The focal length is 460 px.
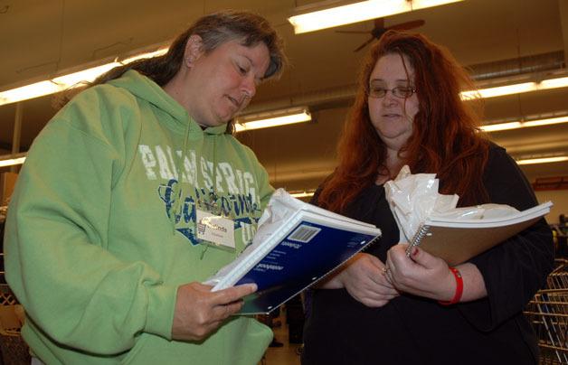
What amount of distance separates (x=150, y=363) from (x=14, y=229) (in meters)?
0.45

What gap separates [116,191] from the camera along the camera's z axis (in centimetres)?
115

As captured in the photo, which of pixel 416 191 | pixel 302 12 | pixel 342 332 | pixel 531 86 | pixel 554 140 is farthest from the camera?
pixel 554 140

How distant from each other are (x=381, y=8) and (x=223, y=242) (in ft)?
10.9

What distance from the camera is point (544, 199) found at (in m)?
15.0

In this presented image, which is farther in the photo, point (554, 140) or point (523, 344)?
point (554, 140)

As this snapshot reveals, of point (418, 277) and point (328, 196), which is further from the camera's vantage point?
point (328, 196)

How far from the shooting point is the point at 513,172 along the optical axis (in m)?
1.31

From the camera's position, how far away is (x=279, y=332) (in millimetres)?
9602

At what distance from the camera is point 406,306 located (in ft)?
4.24

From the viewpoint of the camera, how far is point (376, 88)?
166 cm

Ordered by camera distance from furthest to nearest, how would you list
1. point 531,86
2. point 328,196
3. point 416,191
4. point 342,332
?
point 531,86
point 328,196
point 342,332
point 416,191

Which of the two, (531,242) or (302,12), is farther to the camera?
(302,12)

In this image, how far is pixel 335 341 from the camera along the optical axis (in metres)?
1.38

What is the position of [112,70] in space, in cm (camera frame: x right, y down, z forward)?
(-58, -38, 156)

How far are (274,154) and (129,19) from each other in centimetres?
687

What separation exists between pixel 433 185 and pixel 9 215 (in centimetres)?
99

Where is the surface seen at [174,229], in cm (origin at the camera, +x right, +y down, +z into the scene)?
(-29, 12, 123)

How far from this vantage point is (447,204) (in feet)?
3.70

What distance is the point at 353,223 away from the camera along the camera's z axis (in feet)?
3.26

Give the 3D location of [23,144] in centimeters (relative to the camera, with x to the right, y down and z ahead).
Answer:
(-676, -100, 1201)

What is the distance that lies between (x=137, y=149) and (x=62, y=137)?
0.19 metres

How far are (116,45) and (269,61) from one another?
638cm
